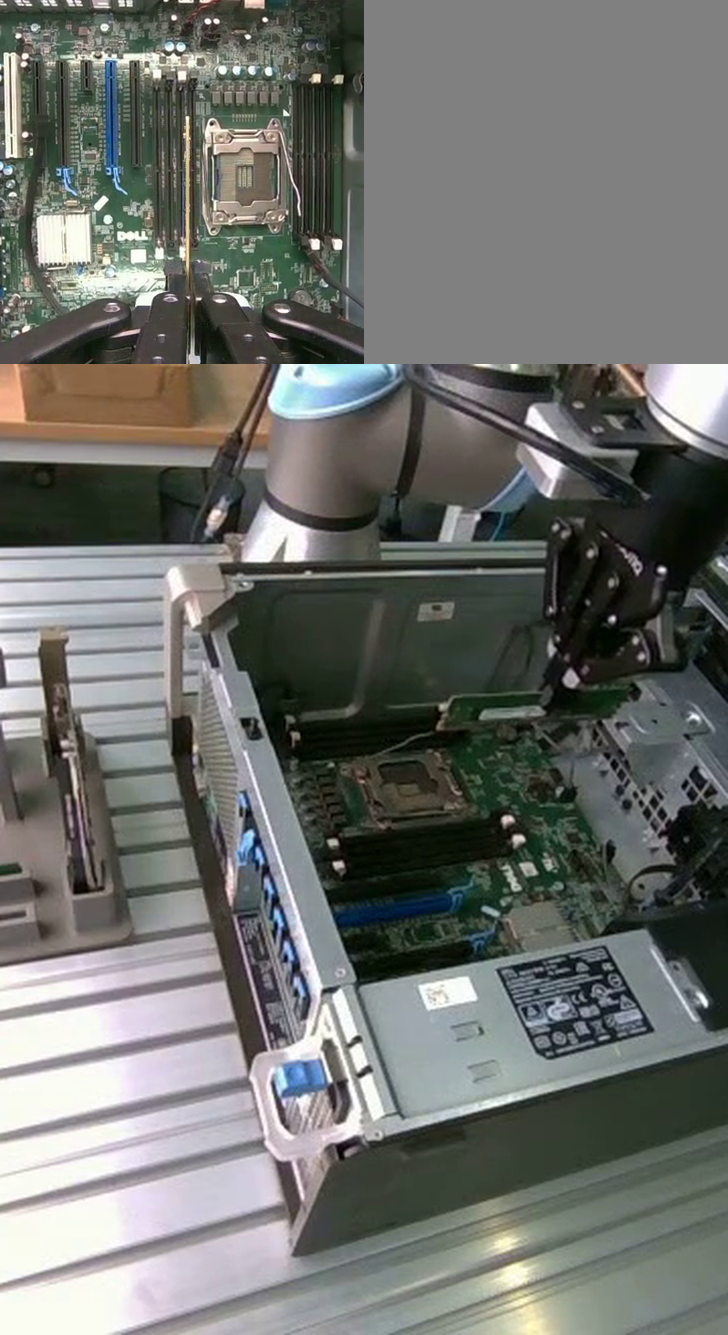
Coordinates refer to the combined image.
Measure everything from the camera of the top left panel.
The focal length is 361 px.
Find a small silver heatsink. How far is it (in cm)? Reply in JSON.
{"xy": [65, 239], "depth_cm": 30.5}
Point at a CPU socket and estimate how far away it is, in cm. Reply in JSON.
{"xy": [245, 175], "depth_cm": 31.8}
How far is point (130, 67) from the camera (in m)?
0.305
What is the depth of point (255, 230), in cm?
32.2
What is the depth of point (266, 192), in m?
0.319
